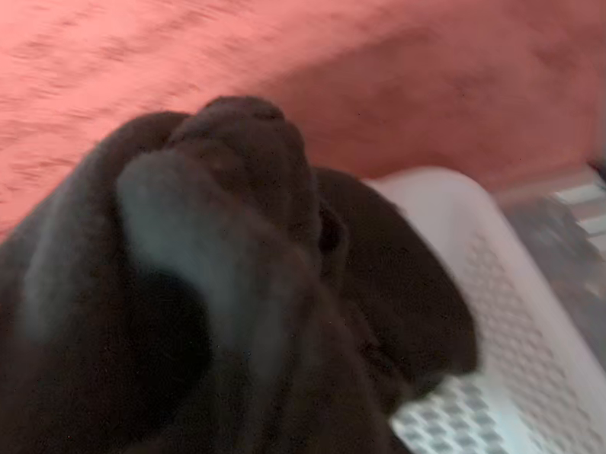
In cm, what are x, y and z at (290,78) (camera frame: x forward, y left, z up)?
(39.2, 1.1, 10.7)

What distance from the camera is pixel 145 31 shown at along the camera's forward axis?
33.7cm

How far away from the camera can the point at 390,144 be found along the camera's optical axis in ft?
1.53

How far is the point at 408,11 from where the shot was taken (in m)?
0.37

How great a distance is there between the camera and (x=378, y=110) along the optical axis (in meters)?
0.43

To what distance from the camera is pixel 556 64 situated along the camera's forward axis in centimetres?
42.8

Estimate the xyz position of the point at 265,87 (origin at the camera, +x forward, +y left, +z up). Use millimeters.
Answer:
(396, 29, 102)

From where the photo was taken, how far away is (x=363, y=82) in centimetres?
40.9

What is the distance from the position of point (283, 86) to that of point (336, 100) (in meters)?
0.05

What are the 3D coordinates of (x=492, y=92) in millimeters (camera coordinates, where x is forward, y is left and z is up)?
(440, -143, 103)

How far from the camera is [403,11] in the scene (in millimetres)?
368

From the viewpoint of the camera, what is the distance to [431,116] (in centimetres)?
44.8

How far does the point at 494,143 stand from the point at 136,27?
1.033 ft

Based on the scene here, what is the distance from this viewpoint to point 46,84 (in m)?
0.35
